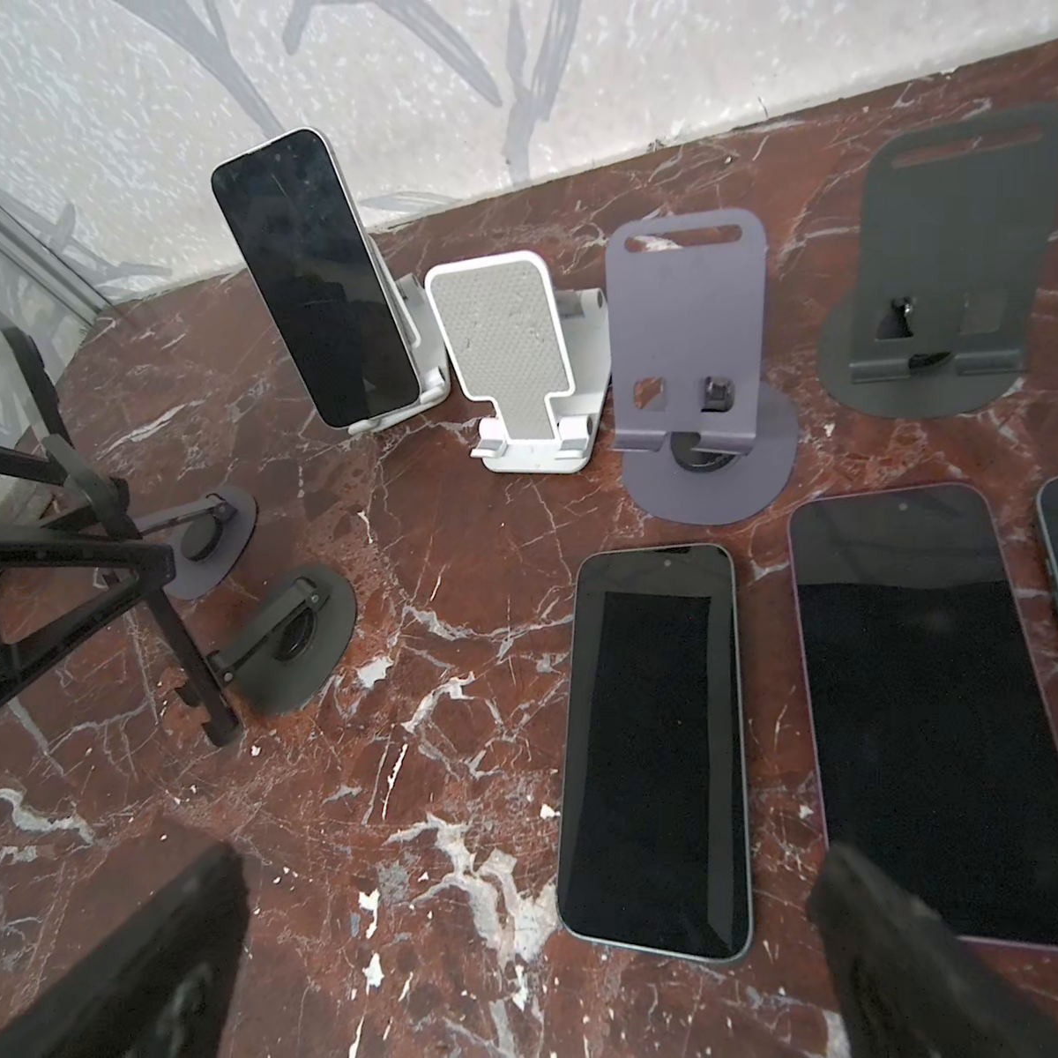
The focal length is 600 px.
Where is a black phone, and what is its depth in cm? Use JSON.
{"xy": [652, 883], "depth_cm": 21.6}
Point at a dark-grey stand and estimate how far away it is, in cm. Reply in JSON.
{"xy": [923, 339], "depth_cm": 23.8}
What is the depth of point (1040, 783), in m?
0.187
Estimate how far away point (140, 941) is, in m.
0.073
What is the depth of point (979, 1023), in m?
0.061
